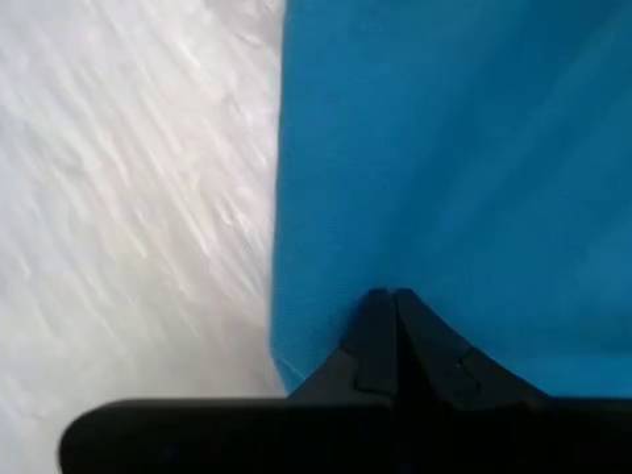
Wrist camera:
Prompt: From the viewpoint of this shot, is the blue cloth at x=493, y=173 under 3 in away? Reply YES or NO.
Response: NO

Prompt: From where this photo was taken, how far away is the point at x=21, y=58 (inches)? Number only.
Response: 5.2

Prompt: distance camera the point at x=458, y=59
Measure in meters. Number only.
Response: 0.115

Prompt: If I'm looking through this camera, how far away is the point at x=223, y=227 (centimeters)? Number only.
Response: 12.0

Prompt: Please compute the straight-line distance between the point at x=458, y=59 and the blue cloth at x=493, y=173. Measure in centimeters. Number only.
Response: 3.3

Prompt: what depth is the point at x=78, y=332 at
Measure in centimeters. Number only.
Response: 11.7

